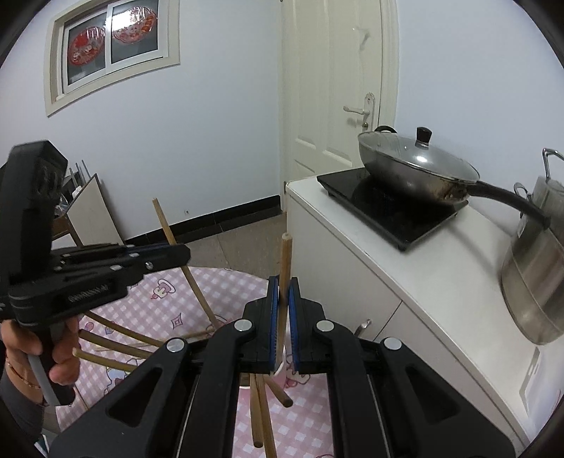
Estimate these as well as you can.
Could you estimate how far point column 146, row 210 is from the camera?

Around 1.418 meters.

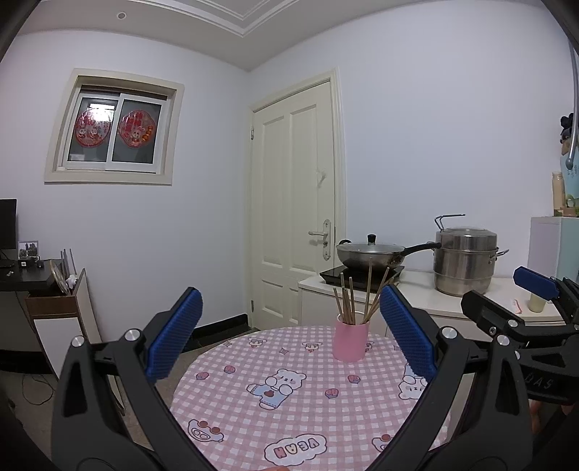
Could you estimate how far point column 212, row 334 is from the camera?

Around 1.702 meters.

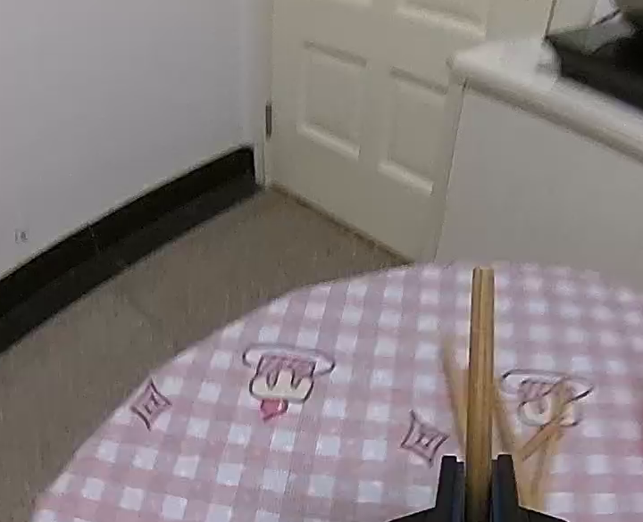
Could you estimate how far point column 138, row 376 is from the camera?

Around 1.218 meters.

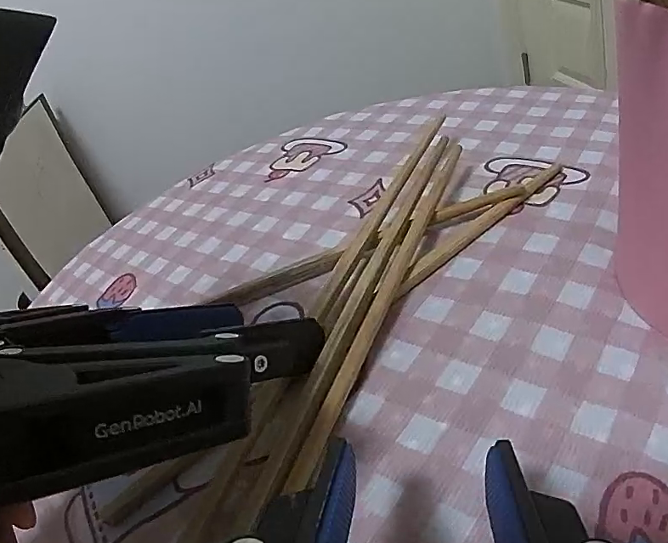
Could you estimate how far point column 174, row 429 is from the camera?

Around 0.104 meters.

